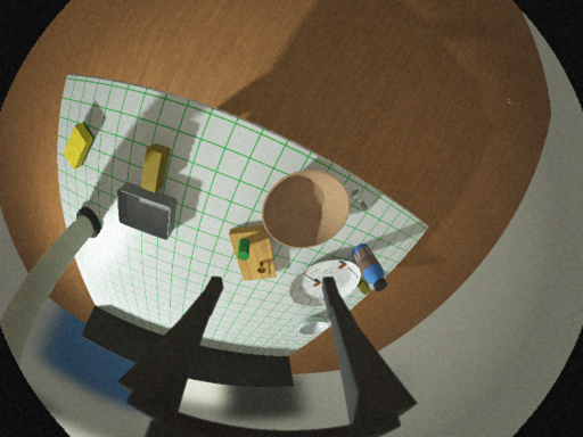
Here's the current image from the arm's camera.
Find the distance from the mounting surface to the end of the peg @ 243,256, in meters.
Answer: 0.042
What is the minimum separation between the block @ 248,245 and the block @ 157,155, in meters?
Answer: 0.165
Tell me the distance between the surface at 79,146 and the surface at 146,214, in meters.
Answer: 0.226
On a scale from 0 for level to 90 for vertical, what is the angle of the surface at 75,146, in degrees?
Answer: 1
